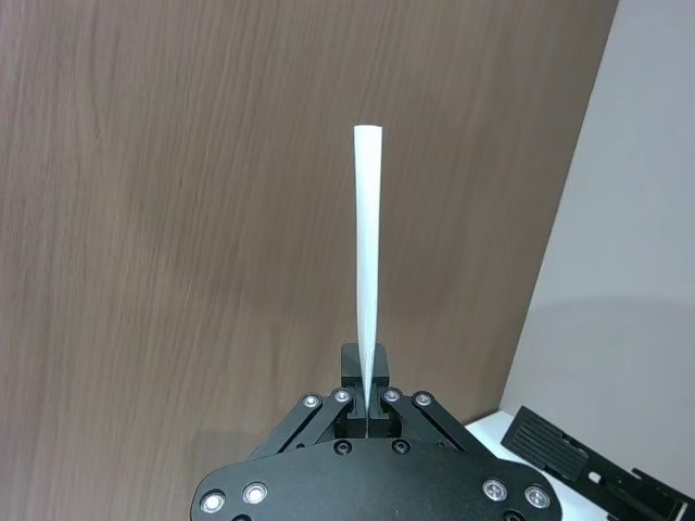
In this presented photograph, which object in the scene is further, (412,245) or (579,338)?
(579,338)

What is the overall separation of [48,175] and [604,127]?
2.182ft

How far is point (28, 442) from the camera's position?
0.247 meters

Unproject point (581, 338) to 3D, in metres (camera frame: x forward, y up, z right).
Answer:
(0.630, -0.112, 0.349)

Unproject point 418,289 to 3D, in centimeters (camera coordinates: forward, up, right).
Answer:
(47.6, -3.0, 8.0)

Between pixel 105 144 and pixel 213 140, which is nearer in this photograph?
pixel 105 144

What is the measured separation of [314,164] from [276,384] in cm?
19.1

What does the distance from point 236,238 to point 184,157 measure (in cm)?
6.6

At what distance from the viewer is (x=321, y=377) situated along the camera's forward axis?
411 millimetres

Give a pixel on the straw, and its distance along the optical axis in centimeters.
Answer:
[368,250], 15.4 centimeters

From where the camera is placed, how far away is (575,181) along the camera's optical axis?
631mm

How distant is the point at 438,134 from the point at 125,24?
0.285 meters

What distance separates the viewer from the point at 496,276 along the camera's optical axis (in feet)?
1.947

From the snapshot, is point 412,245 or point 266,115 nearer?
point 266,115

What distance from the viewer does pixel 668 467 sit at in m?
0.565

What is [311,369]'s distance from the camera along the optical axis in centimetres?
39.6

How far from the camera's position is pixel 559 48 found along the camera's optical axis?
52.3 centimetres

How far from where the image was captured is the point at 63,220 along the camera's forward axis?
8.93 inches
